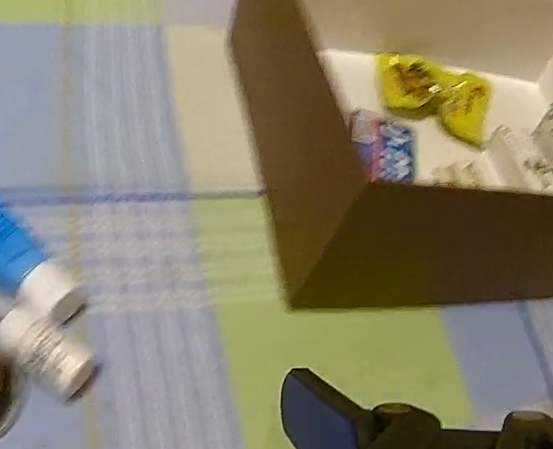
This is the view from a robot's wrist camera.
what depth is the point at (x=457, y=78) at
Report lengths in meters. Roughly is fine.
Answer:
0.53 m.
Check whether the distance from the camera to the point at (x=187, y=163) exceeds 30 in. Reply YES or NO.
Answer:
NO.
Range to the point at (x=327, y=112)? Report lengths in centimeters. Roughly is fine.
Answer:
30 cm.
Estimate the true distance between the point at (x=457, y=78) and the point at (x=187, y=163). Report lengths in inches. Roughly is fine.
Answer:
11 in.
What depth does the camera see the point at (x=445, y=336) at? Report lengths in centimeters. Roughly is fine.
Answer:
38 cm.
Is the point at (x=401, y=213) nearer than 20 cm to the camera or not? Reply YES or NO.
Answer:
NO.
